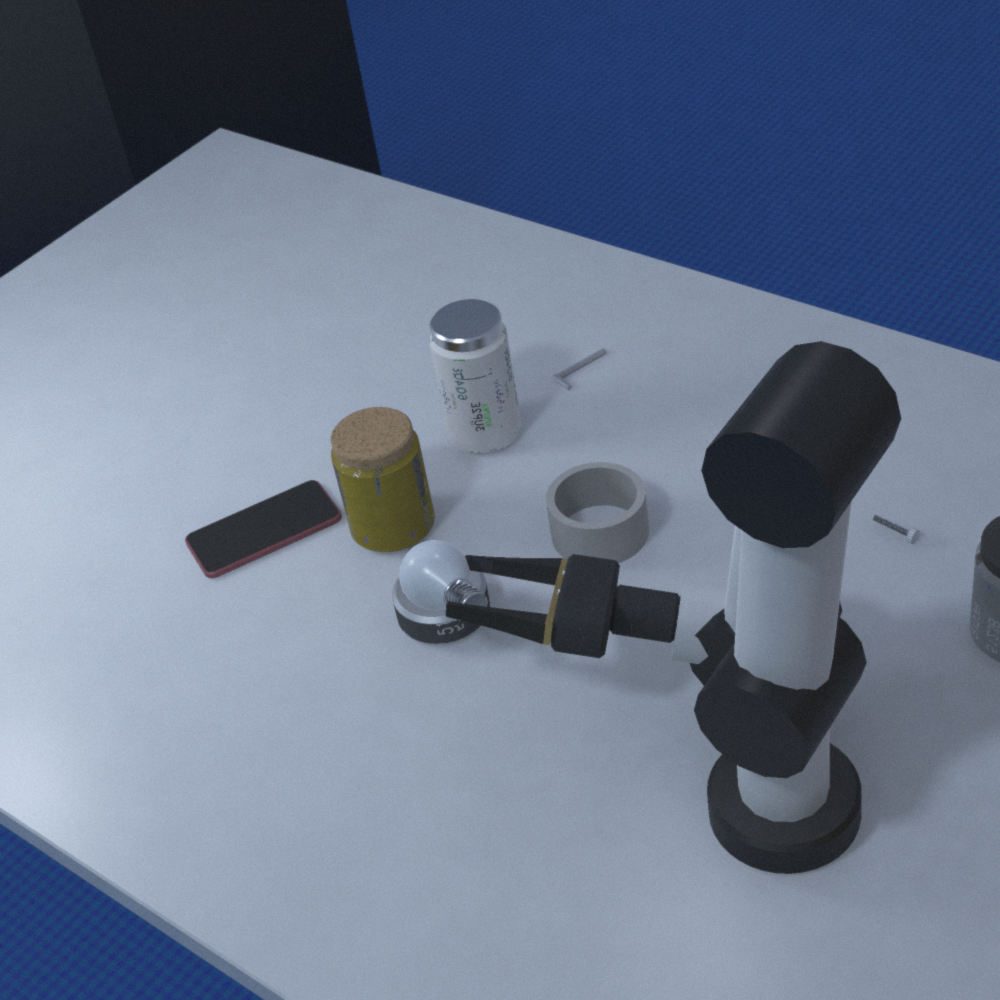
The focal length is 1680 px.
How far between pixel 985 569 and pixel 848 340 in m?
0.45

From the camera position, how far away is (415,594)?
1.36m

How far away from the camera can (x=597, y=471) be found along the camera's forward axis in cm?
157.5

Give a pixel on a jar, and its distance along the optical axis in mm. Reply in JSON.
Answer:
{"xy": [475, 376], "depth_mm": 1611}

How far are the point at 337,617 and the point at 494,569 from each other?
202 millimetres

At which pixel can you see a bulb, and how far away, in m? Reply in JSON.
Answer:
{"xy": [438, 576], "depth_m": 1.350}

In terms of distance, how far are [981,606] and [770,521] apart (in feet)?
1.35

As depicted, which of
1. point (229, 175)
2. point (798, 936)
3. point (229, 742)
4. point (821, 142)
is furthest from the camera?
point (821, 142)

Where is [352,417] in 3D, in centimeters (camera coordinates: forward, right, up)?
(156.0, -13.7, 7.6)

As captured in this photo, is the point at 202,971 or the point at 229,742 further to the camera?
the point at 202,971

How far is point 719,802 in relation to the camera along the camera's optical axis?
4.215 ft

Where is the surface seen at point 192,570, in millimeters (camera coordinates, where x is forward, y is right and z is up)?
(1610, -294, -67)

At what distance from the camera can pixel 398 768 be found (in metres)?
1.40

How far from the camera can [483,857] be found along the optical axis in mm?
1318

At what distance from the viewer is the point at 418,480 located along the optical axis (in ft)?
5.10

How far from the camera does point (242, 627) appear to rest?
154.4 centimetres

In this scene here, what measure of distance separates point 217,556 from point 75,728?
0.727 feet

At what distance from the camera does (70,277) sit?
2029 millimetres
